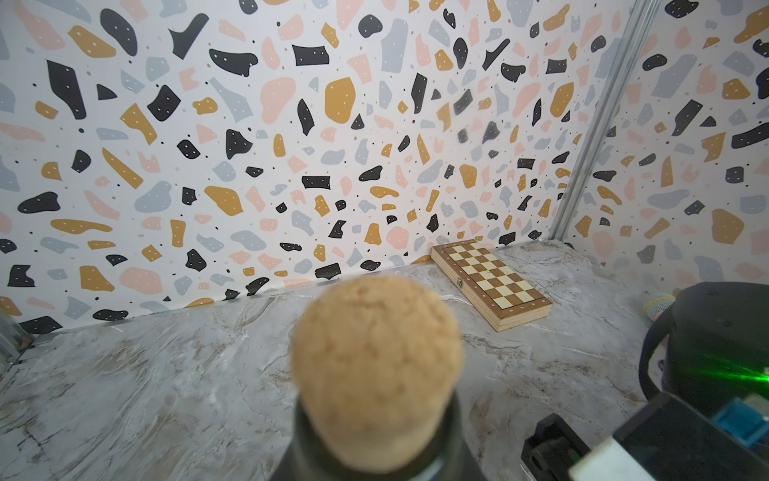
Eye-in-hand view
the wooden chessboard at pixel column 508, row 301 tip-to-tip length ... 24.3 centimetres
